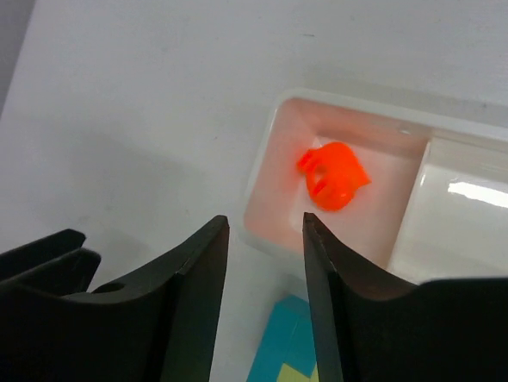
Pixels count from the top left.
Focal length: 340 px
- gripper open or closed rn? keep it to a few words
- open, gap between the fingers
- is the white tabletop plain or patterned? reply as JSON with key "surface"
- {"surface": "plain"}
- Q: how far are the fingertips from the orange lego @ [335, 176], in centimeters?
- Around 9.8 centimeters
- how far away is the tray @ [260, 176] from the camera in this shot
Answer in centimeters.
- Around 20.6 centimeters
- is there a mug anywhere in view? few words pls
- no, no mug
